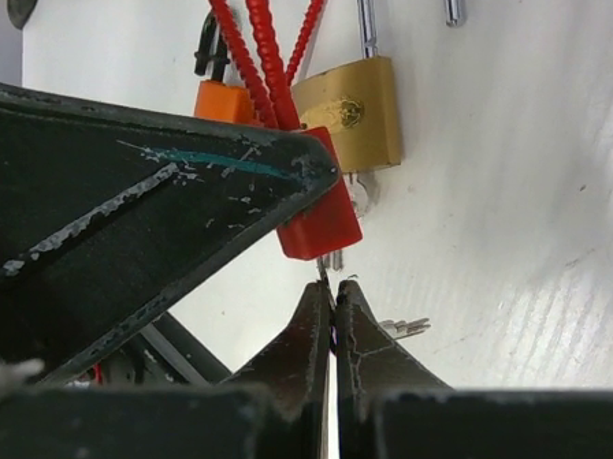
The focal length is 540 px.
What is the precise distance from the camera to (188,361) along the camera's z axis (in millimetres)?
381

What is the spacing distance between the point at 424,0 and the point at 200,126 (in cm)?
13.4

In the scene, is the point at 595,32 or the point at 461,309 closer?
the point at 595,32

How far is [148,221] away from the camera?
0.115m

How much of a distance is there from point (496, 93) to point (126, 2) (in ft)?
1.064

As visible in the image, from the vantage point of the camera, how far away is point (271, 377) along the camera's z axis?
82mm

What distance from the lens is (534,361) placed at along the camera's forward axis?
0.607 ft

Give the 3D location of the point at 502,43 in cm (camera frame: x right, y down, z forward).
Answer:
(7.0, -6.6, 18.5)

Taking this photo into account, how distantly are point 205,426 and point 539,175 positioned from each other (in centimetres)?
17.2

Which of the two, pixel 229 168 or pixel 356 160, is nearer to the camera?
pixel 229 168

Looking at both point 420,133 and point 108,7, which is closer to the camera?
point 420,133

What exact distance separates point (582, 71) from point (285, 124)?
0.100 m

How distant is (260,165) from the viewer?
12.0 centimetres

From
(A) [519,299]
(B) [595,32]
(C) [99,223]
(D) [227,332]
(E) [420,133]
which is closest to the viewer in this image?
(C) [99,223]

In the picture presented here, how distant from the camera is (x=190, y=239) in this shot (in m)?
0.117

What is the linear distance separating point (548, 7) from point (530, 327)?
0.360 feet

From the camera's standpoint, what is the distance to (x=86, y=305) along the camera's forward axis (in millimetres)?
112

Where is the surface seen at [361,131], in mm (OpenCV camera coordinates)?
(23, -40, 220)

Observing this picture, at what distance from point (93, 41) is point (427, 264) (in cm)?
37.9

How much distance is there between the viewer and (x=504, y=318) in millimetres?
193

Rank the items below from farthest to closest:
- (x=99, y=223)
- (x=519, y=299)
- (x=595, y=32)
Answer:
(x=519, y=299) → (x=595, y=32) → (x=99, y=223)

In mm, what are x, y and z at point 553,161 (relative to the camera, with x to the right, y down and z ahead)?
(83, -23, 174)

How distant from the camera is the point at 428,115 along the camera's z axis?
0.692 feet
